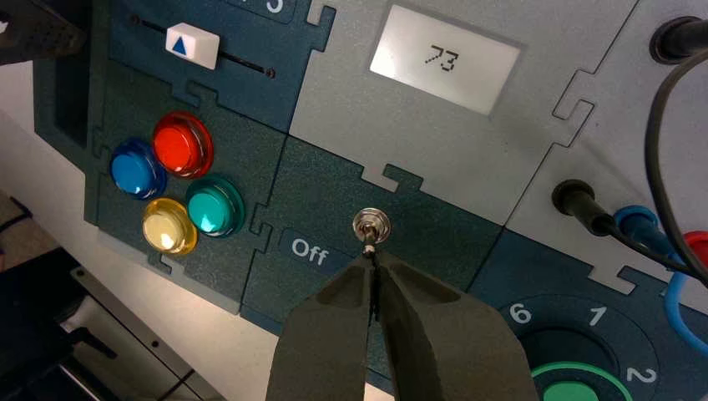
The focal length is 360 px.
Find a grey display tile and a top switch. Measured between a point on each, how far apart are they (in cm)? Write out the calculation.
Grey display tile: pixel (444, 58), depth: about 13.1 cm
Top switch: pixel (371, 228), depth: about 15.6 cm
Gap in the image plane: about 7.0 cm
Depth gap = 15.6 - 13.1 = 2.5 cm
Total distance = sqrt(gap in the image plane^2 + depth gap^2) = sqrt(7.0^2 + 2.5^2) = 7.4 cm
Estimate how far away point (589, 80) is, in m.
0.12
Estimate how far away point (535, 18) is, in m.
0.12
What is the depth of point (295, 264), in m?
0.18
